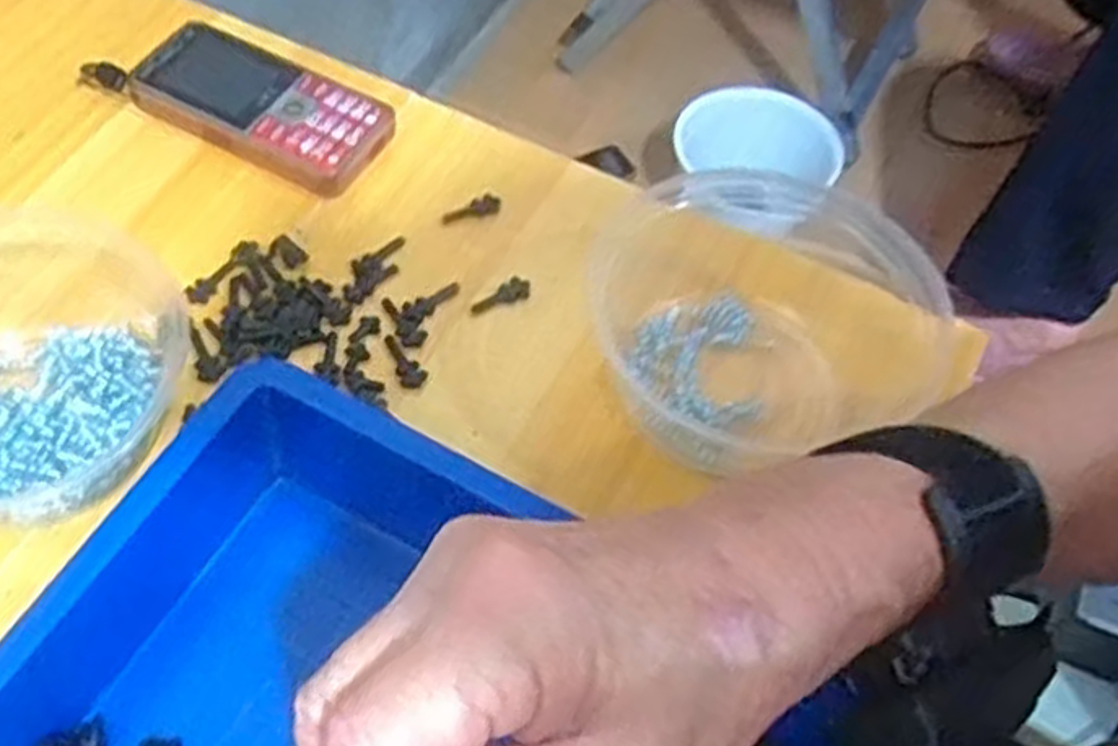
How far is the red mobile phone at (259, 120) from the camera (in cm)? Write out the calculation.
Opposite edges: (152, 50), (372, 159)
True size across the line of sight ~ 12.2 cm
Apparent size = sqrt((372 - 152)**2 + (159 - 50)**2) = 246 px
Focal length ~ 1050 px
Distance from the camera = focal length * true size / apparent size = 1050 * 12.2 / 246 = 52.1 cm
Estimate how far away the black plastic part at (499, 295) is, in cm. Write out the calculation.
Opposite edges: (470, 307), (532, 284)
True size across the line of sight ~ 3.0 cm
Apparent size = sqrt((532 - 470)**2 + (307 - 284)**2) = 66 px
Distance from the camera = focal length * true size / apparent size = 1050 * 3.0 / 66 = 47.7 cm
